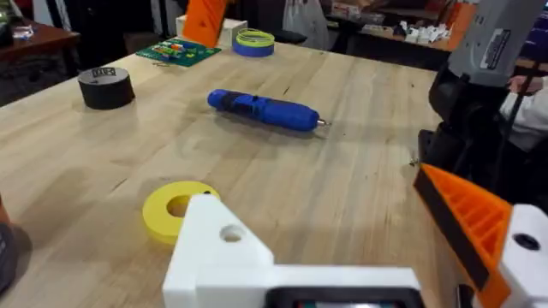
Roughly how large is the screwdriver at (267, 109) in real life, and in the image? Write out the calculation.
Actual span ~ 22.3 cm
Edge pixels: (208, 95), (326, 124)
Span in pixels = sqrt((326 - 208)**2 + (124 - 95)**2) = 122 px
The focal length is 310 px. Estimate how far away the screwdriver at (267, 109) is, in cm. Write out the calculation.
Distance from the camera = focal length * actual span / span in pixels = 310 * 22.3 / 122 = 56.7 cm
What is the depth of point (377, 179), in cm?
46.1
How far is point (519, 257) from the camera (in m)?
0.13
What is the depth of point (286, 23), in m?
1.54
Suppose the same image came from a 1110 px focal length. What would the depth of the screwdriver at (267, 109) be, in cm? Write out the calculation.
Distance from the camera = focal length * actual span / span in pixels = 1110 * 22.3 / 122 = 202.9 cm
